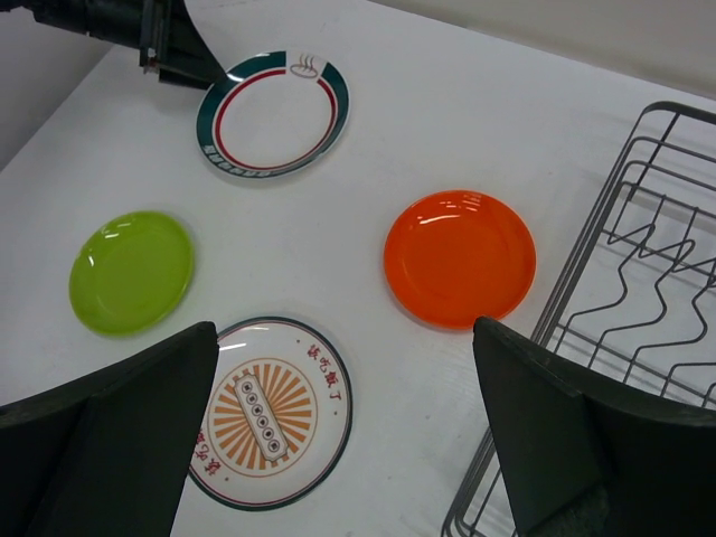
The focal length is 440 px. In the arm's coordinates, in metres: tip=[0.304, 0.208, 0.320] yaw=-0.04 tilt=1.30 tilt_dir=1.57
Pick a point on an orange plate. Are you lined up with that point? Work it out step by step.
Orange plate: at (460, 257)
Spot straight below the gripper: (400, 420)
Gap right in the image ≈ 0.070 m
Gap up in the image ≈ 0.158 m
Image right, in the arm's axes = (cos(yaw), sin(yaw)) = (cos(-0.04), sin(-0.04)) = (0.999, -0.040)
Image up, in the arm's axes = (-sin(yaw), cos(yaw)) = (0.040, 0.999)
Move = gap right × image right + gap up × image up = 0.070 × (0.999, -0.040) + 0.158 × (0.040, 0.999) = (0.076, 0.155) m
New position = tip + move = (0.304, 0.208) + (0.076, 0.155) = (0.380, 0.363) m
Distance to move = √(0.076² + 0.155²) = 0.173 m
Lined up (within 0.02 m)? 0.173 ≥ 0.02, so no
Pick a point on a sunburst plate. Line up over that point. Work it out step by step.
Sunburst plate: at (269, 408)
Spot straight below the gripper: (400, 420)
Gap right in the image ≈ -0.128 m
Gap up in the image ≈ 0.013 m
Image right, in the arm's axes = (cos(yaw), sin(yaw)) = (cos(-0.04), sin(-0.04)) = (0.999, -0.040)
Image up, in the arm's axes = (-sin(yaw), cos(yaw)) = (0.040, 0.999)
Move = gap right × image right + gap up × image up = -0.128 × (0.999, -0.040) + 0.013 × (0.040, 0.999) = (-0.127, 0.018) m
New position = tip + move = (0.304, 0.208) + (-0.127, 0.018) = (0.177, 0.226) m
Distance to move = √((-0.127)² + 0.018²) = 0.128 m
Lined up before moving (within 0.02 m)? 0.128 ≥ 0.02, so no
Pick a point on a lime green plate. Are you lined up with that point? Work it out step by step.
Lime green plate: at (131, 272)
Spot straight below the gripper: (400, 420)
Gap right in the image ≈ -0.302 m
Gap up in the image ≈ 0.166 m
Image right, in the arm's axes = (cos(yaw), sin(yaw)) = (cos(-0.04), sin(-0.04)) = (0.999, -0.040)
Image up, in the arm's axes = (-sin(yaw), cos(yaw)) = (0.040, 0.999)
Move = gap right × image right + gap up × image up = -0.302 × (0.999, -0.040) + 0.166 × (0.040, 0.999) = (-0.295, 0.178) m
New position = tip + move = (0.304, 0.208) + (-0.295, 0.178) = (0.009, 0.386) m
Distance to move = √((-0.295)² + 0.178²) = 0.345 m
Lined up (within 0.02 m)? 0.345 ≥ 0.02, so no
